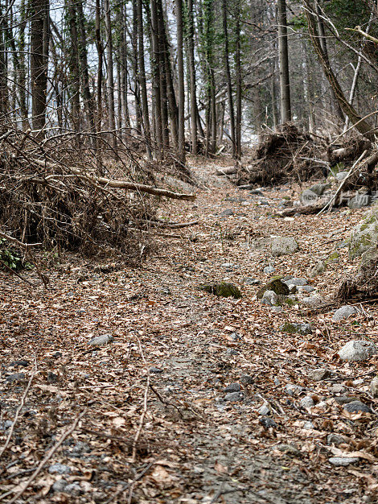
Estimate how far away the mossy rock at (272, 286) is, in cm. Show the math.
Opposite edges: (256, 294), (288, 290)
Actual span ≈ 37.3 cm
Span in the image = √((288 - 256)² + (294 - 290)²) = 32 px
Focal length ≈ 500 px
Distance from the camera = focal length · actual span / span in the image = 500 · 37.3 / 32 = 582.8 cm
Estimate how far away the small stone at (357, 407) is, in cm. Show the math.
Opposite edges: (343, 407), (369, 407)
Actual span ≈ 16.9 cm
Span in the image = 369 - 343 = 26 px
Distance from the camera = focal length · actual span / span in the image = 500 · 16.9 / 26 = 325.0 cm
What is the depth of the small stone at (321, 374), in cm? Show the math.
Opposite edges: (308, 376), (331, 372)
Actual span ≈ 17.9 cm
Span in the image = √((331 - 308)² + (376 - 372)²) = 23 px
Distance from the camera = focal length · actual span / span in the image = 500 · 17.9 / 23 = 389.1 cm
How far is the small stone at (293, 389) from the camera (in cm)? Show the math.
Opposite edges: (284, 388), (305, 390)
Actual span ≈ 14.2 cm
Span in the image = √((305 - 284)² + (390 - 388)²) = 21 px
Distance from the camera = focal length · actual span / span in the image = 500 · 14.2 / 21 = 338.1 cm
